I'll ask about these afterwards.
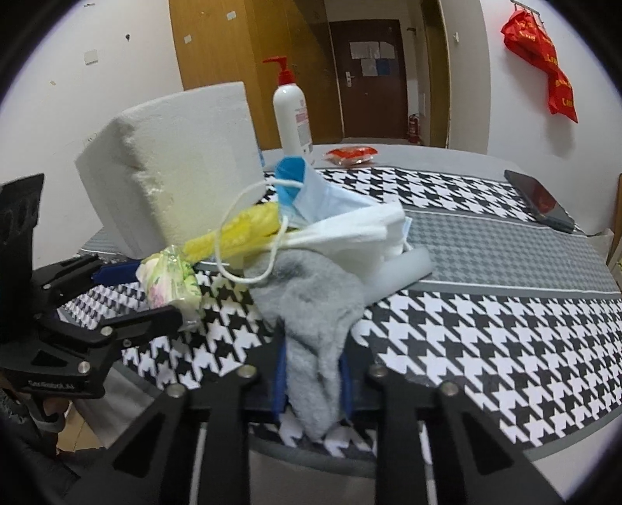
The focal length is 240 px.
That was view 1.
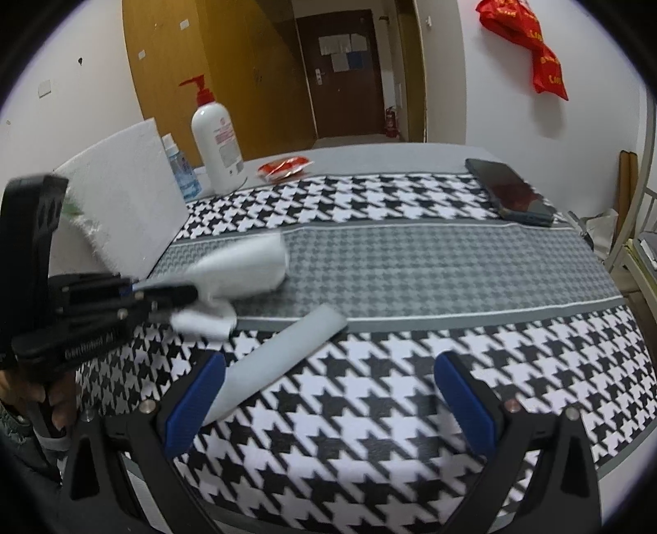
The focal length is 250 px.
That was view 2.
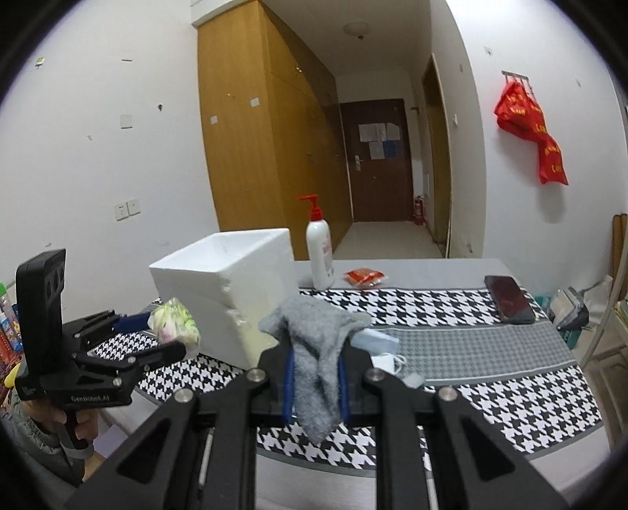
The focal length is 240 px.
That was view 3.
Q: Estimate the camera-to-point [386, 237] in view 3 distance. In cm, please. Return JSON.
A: {"value_cm": 317.0}
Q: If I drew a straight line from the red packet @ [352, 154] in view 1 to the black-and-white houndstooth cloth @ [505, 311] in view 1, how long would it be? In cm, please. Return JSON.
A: {"value_cm": 30.3}
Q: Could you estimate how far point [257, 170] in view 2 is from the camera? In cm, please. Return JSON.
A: {"value_cm": 37.6}
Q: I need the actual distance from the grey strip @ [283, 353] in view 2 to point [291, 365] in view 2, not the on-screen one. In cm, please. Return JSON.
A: {"value_cm": 0.8}
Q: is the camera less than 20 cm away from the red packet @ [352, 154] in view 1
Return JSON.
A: {"value": false}
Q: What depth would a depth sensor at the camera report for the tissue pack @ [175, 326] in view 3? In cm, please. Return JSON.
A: {"value_cm": 17.8}
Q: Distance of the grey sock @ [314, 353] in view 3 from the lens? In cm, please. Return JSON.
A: {"value_cm": 10.5}
